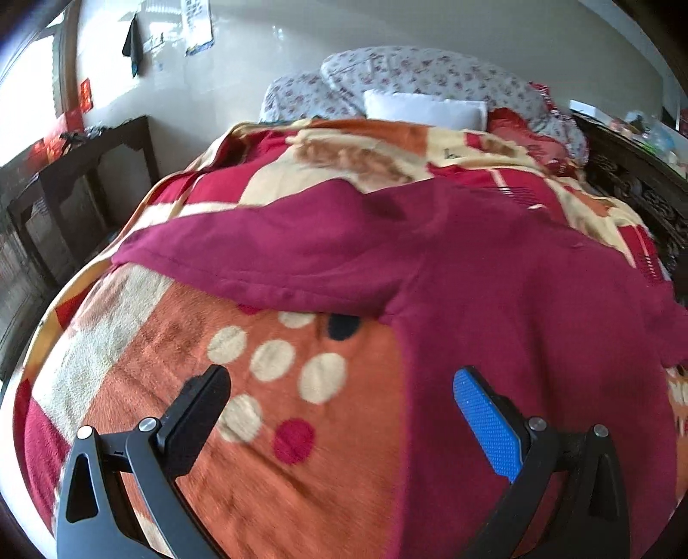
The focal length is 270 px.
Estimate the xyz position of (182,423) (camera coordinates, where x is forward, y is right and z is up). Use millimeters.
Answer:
(64, -50, -42)

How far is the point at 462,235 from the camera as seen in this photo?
0.223 meters

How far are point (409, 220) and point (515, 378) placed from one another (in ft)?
0.552

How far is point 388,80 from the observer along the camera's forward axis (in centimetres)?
68.5

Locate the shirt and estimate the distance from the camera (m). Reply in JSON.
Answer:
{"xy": [494, 275], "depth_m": 0.199}

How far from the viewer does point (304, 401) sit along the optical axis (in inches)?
6.43

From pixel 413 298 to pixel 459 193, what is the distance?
0.144 meters

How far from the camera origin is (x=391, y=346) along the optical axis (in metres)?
0.193

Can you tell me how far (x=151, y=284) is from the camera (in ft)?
0.730

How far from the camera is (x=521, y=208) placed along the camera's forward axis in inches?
9.59

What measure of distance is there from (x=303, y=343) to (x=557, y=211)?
0.436m

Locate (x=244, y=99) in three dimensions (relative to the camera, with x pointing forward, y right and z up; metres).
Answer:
(1.008, -0.488, 0.951)

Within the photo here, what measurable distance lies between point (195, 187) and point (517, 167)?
585mm

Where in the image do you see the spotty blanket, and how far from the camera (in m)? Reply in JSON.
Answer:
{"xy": [267, 409], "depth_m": 0.159}

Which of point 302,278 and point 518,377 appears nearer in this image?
point 518,377

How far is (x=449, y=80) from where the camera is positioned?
25.40 inches

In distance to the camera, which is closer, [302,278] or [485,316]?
[485,316]

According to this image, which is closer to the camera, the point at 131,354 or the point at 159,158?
the point at 131,354

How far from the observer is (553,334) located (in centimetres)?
16.4
